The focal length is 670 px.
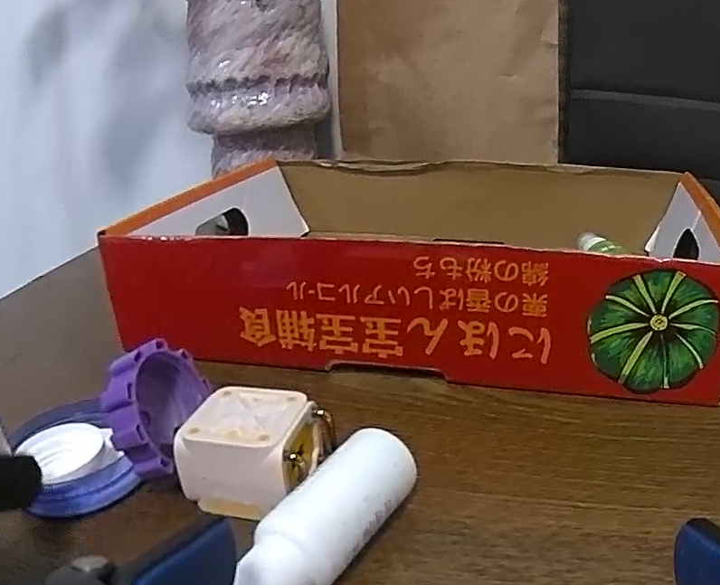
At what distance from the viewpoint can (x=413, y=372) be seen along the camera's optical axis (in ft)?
1.088

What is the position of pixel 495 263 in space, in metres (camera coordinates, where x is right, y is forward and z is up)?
(0.058, 0.286, 0.013)

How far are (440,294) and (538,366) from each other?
0.056m

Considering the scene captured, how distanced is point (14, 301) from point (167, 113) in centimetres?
32.7

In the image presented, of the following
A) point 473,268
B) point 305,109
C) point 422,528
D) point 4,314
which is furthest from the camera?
point 305,109

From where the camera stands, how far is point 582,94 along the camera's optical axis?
485mm

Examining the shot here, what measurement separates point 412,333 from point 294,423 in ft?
0.314

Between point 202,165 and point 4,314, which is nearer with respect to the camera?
point 4,314

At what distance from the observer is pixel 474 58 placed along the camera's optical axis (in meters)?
0.546

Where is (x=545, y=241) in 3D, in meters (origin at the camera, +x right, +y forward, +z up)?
(0.142, 0.504, 0.040)

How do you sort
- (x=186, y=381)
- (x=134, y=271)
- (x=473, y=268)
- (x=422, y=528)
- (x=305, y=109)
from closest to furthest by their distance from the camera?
(x=422, y=528)
(x=186, y=381)
(x=473, y=268)
(x=134, y=271)
(x=305, y=109)

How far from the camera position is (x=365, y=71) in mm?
600

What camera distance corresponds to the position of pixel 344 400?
0.312 meters

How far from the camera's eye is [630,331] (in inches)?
10.93

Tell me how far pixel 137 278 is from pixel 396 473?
0.203 meters

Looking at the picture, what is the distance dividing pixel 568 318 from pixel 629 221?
0.229 meters

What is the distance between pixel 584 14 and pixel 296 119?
25.9 cm

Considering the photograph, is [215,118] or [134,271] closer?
[134,271]

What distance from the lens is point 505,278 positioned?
0.943ft

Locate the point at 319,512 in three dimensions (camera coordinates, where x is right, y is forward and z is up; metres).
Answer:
(-0.013, 0.195, -0.066)

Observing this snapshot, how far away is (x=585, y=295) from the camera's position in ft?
0.913

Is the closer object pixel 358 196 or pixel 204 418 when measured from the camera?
pixel 204 418

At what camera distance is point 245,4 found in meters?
0.537
